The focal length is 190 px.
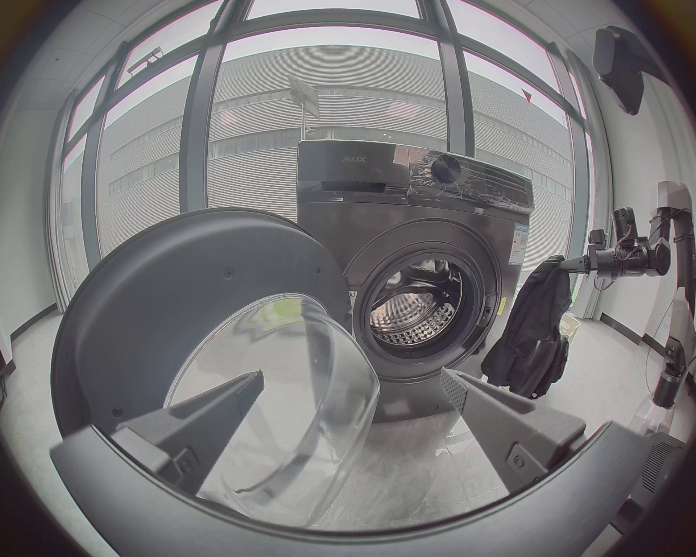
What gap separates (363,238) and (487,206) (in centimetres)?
29.7

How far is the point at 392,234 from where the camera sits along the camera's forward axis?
0.374 meters

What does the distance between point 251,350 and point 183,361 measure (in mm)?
65

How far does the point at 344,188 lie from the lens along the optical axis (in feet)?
1.103

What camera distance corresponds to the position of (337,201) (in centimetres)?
34.5

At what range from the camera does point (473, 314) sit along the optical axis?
453 millimetres

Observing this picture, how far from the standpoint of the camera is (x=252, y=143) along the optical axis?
83.2cm

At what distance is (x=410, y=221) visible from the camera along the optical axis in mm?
364

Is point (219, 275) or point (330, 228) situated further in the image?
point (330, 228)

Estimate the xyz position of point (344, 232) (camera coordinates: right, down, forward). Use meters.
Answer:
(-0.006, -0.090, 0.366)

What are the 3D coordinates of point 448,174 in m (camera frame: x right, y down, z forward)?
(0.207, -0.212, 0.326)

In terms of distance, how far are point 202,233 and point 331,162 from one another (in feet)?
0.947

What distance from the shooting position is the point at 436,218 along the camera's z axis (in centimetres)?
36.3

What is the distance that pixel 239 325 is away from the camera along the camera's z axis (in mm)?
149

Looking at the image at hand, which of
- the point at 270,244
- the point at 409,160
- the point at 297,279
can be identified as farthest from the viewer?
the point at 409,160

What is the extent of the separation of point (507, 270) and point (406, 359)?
1.211 feet

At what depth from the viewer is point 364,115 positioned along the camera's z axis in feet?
2.646

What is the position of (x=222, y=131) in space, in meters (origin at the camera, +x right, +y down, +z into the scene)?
(-0.720, -0.849, 0.784)

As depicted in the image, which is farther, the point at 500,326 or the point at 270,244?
the point at 500,326

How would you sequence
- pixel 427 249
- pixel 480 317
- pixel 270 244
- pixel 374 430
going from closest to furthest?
pixel 270 244
pixel 427 249
pixel 480 317
pixel 374 430

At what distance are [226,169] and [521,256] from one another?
1366 mm

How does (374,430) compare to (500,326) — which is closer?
(500,326)

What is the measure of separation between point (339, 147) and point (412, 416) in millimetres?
838
